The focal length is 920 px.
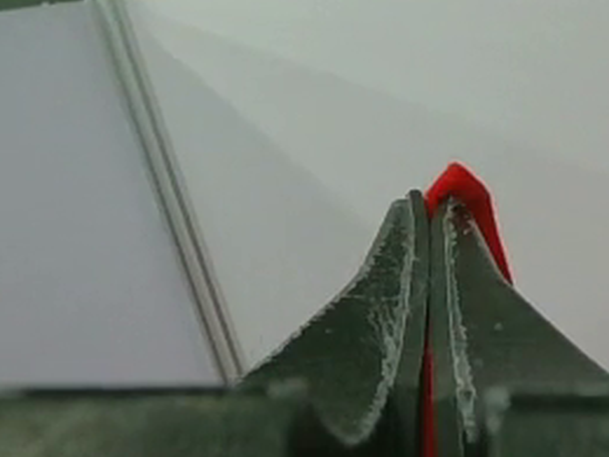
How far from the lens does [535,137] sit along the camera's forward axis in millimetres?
857

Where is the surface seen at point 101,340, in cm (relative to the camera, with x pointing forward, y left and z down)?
(111.1, 22.5, 12.3)

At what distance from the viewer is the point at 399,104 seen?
0.94 m

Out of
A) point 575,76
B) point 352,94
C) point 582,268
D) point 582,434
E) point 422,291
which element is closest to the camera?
point 582,434

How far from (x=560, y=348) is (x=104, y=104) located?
1.10m

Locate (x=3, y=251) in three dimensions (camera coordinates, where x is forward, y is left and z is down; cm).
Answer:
(105.5, 32.0, 2.1)

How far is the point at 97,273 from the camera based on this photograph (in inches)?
44.04

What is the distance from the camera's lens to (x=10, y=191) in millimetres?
1066

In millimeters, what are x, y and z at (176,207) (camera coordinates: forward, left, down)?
(1173, 154, -29)

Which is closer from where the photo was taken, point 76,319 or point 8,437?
point 8,437

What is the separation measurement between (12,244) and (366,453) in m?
1.06

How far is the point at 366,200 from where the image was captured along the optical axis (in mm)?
1008

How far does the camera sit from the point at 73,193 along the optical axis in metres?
1.11

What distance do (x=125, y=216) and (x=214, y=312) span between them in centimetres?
16.4

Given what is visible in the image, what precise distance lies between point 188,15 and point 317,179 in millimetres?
249

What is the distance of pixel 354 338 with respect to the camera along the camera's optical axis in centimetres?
9.3

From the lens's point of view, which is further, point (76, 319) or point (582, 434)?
point (76, 319)

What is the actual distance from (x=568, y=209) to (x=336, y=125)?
27.5 centimetres

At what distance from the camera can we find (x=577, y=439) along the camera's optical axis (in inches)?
1.30

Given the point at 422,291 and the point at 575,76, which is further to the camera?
the point at 575,76

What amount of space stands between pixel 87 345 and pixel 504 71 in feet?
1.86

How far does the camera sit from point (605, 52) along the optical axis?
30.90 inches

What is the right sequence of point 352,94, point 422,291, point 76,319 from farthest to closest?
1. point 76,319
2. point 352,94
3. point 422,291
